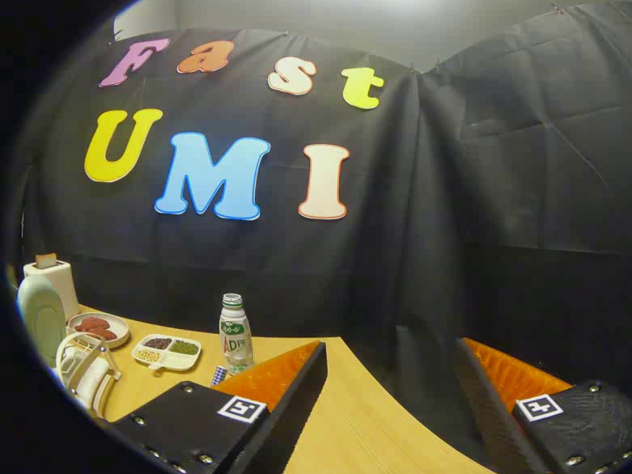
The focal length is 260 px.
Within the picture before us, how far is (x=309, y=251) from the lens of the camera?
0.868 m

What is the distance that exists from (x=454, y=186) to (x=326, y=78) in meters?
0.763

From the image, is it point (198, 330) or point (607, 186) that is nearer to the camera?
point (607, 186)

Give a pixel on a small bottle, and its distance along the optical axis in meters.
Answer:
[235, 333], 0.458 meters

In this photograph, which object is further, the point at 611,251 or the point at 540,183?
the point at 540,183

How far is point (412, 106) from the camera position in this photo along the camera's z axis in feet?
3.319

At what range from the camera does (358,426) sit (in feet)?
0.886

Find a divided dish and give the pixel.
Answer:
[166,352]

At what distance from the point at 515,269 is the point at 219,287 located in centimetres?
84.6

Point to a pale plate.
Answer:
(122, 336)

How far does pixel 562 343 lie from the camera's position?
1.187 ft

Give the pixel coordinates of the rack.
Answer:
(86, 372)

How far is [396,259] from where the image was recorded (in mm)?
901

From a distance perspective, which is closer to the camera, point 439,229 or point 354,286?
point 439,229

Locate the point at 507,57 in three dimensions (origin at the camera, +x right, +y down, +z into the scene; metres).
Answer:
(0.602, -0.772, 0.543)

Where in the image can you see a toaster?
[53,277]

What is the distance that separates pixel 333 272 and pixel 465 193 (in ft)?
1.731

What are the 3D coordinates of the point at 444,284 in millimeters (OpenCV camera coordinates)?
(369, 162, 696)

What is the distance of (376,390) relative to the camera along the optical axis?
371 millimetres

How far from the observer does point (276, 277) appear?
82.7 cm

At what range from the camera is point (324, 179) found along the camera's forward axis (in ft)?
3.005

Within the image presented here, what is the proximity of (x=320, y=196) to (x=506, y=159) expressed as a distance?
0.618m
